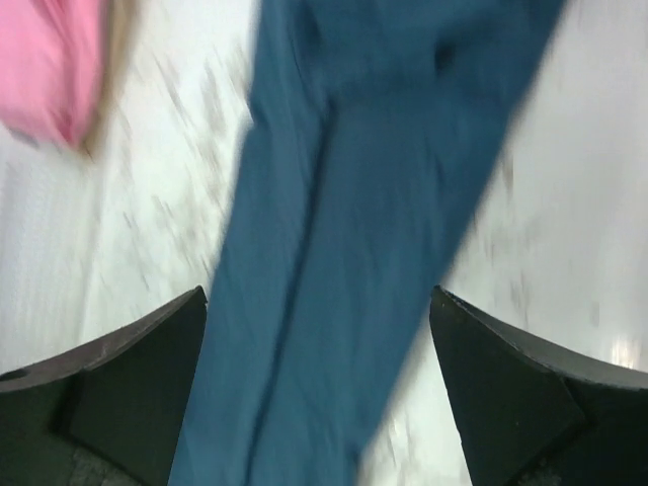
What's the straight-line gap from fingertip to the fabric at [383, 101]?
7.6 inches

